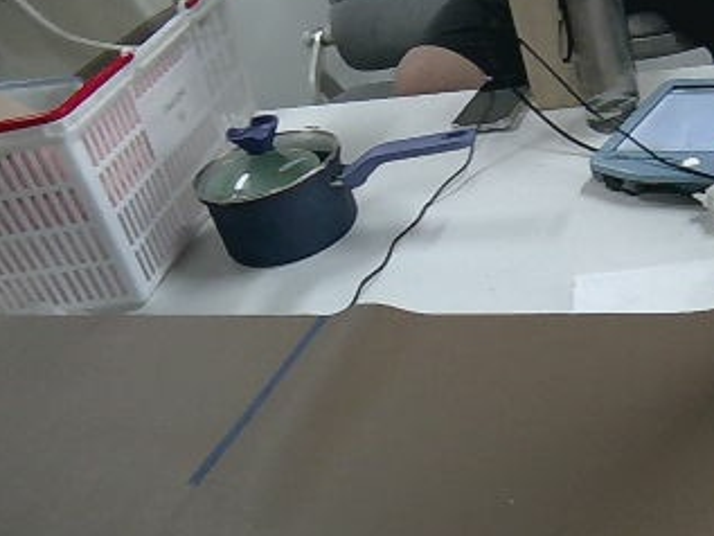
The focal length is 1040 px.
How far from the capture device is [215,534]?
0.66 metres

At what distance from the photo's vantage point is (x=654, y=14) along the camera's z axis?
1542mm

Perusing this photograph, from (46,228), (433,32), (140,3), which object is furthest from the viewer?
(433,32)

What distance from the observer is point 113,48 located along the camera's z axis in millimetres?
1269

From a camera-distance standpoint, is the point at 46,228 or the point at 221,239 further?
the point at 221,239

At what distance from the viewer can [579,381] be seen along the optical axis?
0.67 meters

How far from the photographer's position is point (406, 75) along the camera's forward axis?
1.56m

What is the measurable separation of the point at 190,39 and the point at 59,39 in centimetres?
15.1

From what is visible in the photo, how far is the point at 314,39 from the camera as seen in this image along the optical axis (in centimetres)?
264.5

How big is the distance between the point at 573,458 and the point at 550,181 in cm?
59.6

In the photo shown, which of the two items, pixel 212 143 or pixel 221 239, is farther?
pixel 212 143

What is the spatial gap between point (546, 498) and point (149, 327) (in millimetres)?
454

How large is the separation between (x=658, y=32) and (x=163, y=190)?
0.77 metres

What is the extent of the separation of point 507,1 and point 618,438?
2.936 ft

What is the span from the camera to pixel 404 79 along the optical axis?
1568 mm

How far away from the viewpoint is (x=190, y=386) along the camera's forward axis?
821mm

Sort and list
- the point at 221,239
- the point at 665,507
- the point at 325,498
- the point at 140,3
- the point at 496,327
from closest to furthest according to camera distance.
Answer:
the point at 665,507, the point at 325,498, the point at 496,327, the point at 221,239, the point at 140,3

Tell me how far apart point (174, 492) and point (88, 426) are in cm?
13.7

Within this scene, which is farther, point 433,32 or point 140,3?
point 433,32

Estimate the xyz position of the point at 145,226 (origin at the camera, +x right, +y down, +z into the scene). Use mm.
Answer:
(-229, -44, 1190)

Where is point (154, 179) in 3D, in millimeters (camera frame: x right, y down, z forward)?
(-224, -98, 1219)

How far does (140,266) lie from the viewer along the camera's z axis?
1.17 metres

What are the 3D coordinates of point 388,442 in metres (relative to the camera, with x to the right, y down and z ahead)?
(0.020, 0.114, 0.679)
